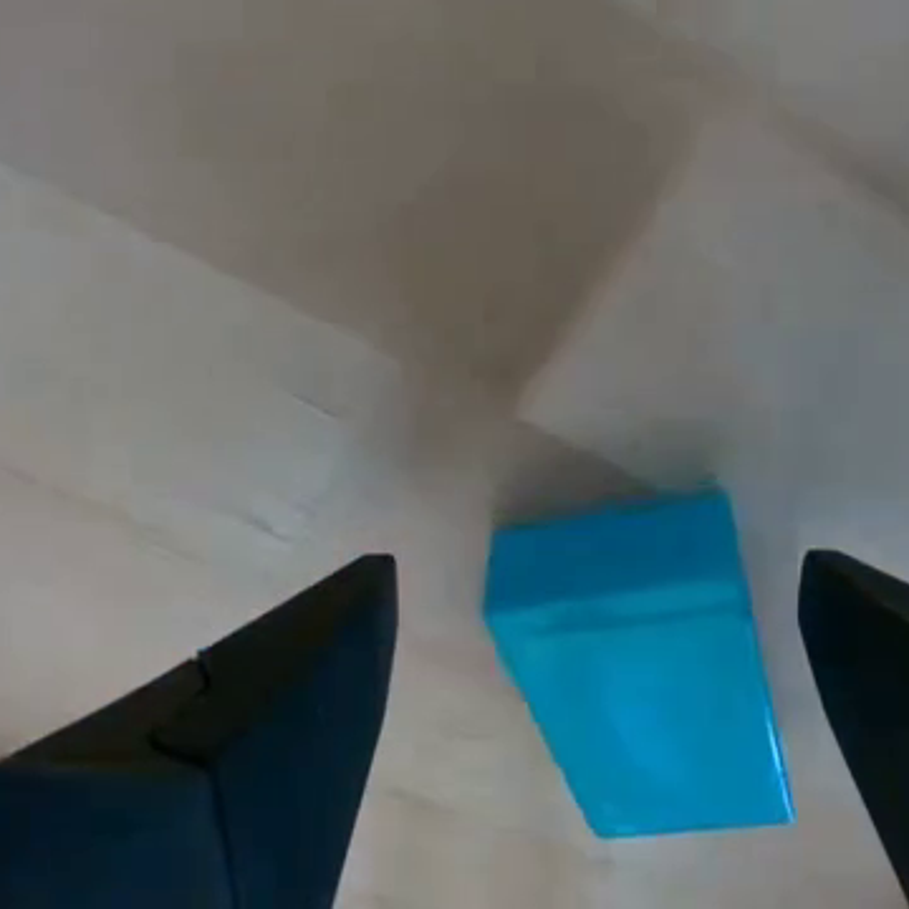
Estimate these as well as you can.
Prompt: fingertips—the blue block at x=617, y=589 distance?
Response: 0.5 centimeters.

